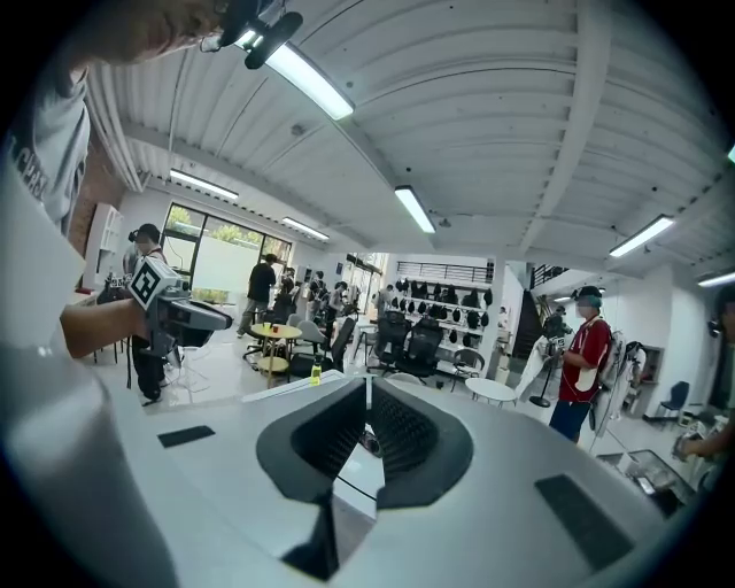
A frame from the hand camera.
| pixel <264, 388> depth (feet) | 5.8 |
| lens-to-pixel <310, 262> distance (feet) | 16.6 |
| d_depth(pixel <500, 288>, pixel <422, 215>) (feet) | 2.8 |
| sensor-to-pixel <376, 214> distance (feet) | 10.4 |
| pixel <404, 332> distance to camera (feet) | 8.3 |
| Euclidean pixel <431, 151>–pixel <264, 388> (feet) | 10.7 |
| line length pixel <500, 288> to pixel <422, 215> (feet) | 7.7 |
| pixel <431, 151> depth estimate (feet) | 4.8 |
